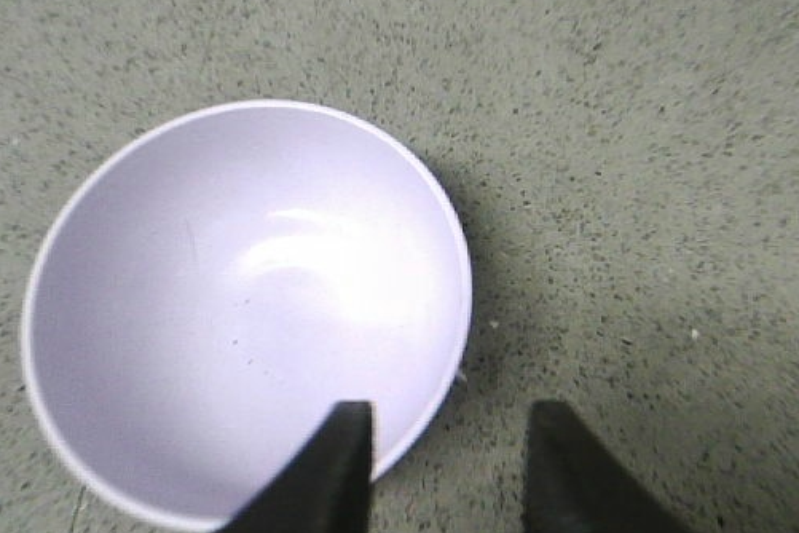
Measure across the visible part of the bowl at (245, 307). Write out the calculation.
Actual size ≈ 13.4 cm
Edges: (26, 377), (464, 238)
Size in the image = √((464 − 26)² + (377 − 238)²) = 460 px
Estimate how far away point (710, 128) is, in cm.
32.6
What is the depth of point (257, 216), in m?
0.286
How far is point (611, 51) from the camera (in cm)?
34.2
